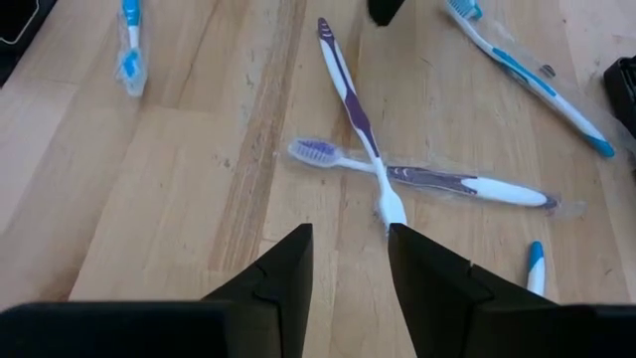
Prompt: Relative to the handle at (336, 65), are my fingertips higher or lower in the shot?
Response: lower

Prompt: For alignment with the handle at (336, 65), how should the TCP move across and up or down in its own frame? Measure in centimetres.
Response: right 0.2 centimetres / up 5.2 centimetres

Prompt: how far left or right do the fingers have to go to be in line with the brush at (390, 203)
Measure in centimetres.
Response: right 3.5 centimetres

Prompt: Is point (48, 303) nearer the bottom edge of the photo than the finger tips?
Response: yes

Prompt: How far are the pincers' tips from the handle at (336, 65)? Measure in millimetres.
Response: around 174 millimetres

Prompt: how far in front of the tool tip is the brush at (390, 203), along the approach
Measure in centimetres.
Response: around 9.3 centimetres

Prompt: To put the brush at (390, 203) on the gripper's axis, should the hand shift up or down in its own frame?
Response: down

